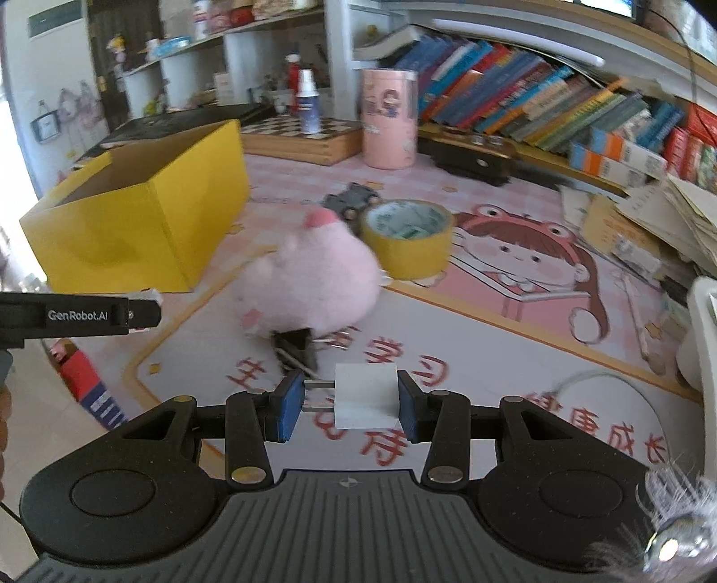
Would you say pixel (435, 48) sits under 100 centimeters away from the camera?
yes
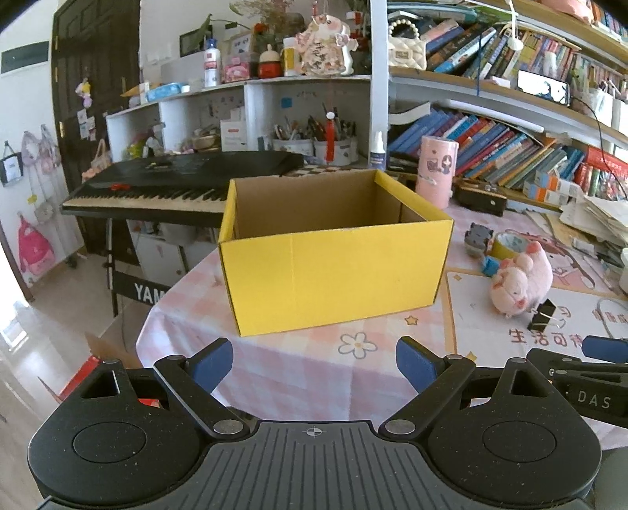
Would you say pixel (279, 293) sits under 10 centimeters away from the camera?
no
